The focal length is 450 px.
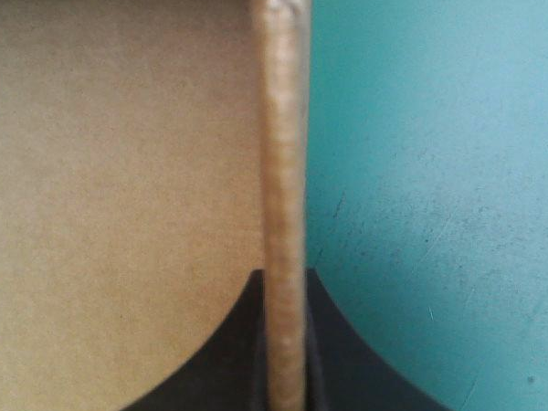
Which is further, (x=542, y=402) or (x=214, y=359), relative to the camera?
(x=542, y=402)

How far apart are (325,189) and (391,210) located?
0.203 feet

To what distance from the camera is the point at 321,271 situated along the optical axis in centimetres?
39.2

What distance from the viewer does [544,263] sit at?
33.1cm

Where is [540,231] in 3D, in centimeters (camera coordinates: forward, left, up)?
(33.6, -19.7, -1.9)

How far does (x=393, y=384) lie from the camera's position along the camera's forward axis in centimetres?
7.2

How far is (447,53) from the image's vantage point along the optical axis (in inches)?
15.54

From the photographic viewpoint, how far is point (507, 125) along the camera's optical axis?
1.188ft

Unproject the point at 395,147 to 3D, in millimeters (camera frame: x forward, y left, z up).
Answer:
(393, -106, 51)

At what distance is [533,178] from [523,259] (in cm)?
6.3

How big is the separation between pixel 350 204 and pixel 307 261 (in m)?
0.063

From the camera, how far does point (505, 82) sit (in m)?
0.370

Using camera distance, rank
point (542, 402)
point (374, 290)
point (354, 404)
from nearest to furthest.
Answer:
point (354, 404), point (542, 402), point (374, 290)

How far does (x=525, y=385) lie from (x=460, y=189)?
0.147 meters

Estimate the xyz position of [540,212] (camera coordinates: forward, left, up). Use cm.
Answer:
(33.9, -19.9, -0.5)

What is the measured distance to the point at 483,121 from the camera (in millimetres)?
370

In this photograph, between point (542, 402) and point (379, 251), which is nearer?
point (542, 402)

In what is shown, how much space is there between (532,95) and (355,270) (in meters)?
0.201

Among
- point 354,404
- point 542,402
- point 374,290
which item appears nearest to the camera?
point 354,404

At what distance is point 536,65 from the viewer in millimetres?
364

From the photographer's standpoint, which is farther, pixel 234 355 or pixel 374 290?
pixel 374 290

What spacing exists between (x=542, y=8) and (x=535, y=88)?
0.241 feet

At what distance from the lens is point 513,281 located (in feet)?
1.102
